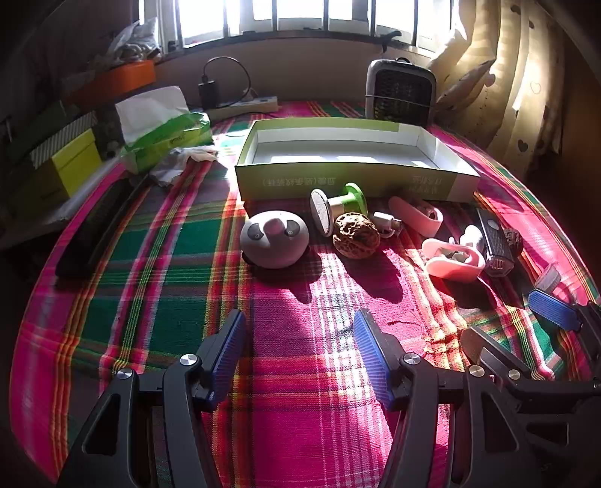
Query: Point column 240, row 352 closer than point column 265, row 288? True or false?
Result: true
Query: Distance from point column 240, row 352 to the plaid cloth at column 293, row 375 (metres)? Roughly is fine. Number only.
Result: 0.03
Query: What's the depth of the plaid cloth at column 293, row 375 in this frame (metres)? Roughly is fine. Number only.
Result: 0.10
Query: If I'm looking through this camera, how far away is point column 233, row 424 (metres)? Roughly is fine. Number only.
Result: 0.08
Query: I wonder if point column 162, row 349 is further away from the camera than point column 386, row 172. True or false?
Result: false
Query: Where along the depth axis is point column 320, row 396, counting from the camera (metres)? Roughly is fine. Number only.
Result: 0.10
Query: Guess how far point column 257, row 205 is from the lens. (in metres) Roughly is fine. Number only.
Result: 0.19
